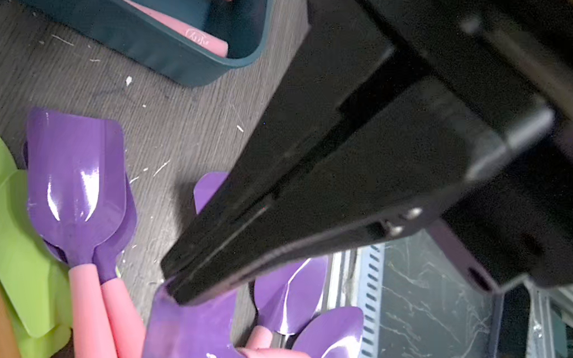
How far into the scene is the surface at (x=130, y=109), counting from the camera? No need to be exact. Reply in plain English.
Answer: It's roughly 29 cm from the lens.
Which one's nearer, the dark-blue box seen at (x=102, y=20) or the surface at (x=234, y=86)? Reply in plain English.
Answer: The dark-blue box seen at (x=102, y=20).
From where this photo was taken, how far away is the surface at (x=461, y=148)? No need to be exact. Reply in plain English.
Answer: Around 8 cm.
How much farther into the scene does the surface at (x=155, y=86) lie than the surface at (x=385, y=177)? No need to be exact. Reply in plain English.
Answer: Roughly 23 cm farther from the camera.
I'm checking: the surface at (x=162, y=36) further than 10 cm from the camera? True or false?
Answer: True
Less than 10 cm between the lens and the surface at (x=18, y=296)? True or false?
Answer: False
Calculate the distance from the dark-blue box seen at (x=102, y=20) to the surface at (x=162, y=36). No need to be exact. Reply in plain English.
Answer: Straight line: 4 cm.
